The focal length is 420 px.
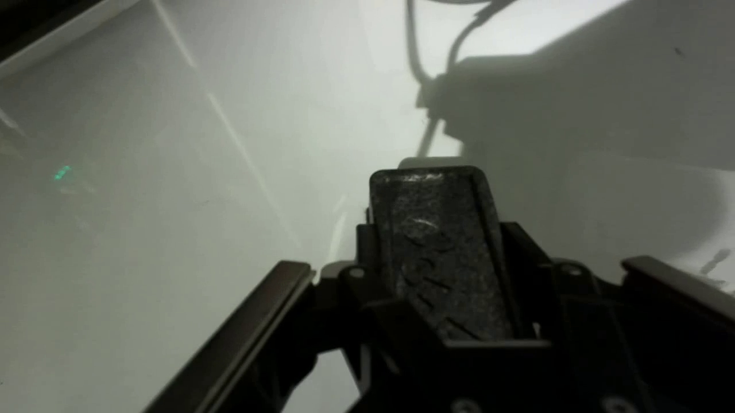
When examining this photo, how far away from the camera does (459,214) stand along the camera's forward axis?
0.524 feet

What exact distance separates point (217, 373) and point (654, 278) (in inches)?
4.54

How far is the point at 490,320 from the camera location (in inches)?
5.45

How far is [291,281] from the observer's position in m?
0.115

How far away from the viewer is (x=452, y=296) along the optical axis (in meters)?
0.142

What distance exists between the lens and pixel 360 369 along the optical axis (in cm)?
11.1

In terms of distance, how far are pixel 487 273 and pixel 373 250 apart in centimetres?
4.2

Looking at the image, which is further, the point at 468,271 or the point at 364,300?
the point at 468,271

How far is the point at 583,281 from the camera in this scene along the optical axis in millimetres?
120

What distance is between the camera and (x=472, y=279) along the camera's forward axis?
5.72 inches

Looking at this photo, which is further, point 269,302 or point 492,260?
point 492,260

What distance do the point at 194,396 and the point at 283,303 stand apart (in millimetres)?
32

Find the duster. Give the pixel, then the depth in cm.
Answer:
(433,218), 15.8 cm

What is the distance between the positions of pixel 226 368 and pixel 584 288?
95 millimetres

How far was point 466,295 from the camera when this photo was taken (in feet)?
0.467

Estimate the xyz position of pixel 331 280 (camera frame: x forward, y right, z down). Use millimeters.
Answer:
(127, -11, 22)

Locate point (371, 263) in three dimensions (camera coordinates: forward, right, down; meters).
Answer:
(0.132, 0.002, 0.018)
